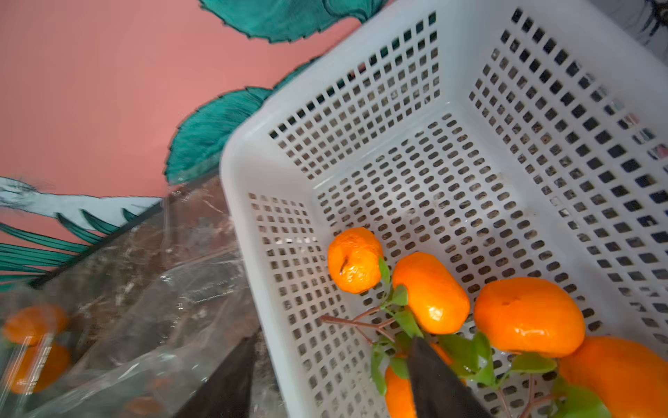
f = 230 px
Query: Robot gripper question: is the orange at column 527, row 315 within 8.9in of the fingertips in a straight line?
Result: Yep
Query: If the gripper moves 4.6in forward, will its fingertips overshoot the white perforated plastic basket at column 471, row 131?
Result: Nope
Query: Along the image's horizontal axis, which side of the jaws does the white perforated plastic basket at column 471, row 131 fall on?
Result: Right
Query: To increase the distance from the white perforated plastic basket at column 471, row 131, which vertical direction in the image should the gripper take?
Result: Down
